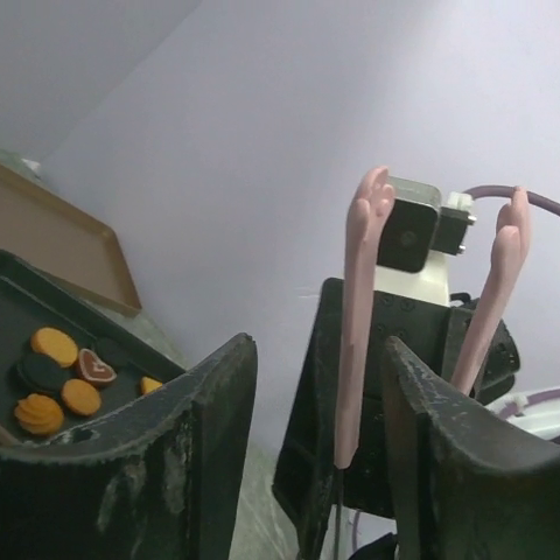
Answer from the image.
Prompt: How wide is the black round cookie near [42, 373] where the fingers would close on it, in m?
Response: Around 0.044 m, I'd say.

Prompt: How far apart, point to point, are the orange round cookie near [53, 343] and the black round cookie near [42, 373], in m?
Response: roughly 0.050 m

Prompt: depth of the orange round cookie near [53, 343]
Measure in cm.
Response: Around 51.6 cm.

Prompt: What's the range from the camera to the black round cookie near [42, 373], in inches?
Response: 18.7 in from the camera.

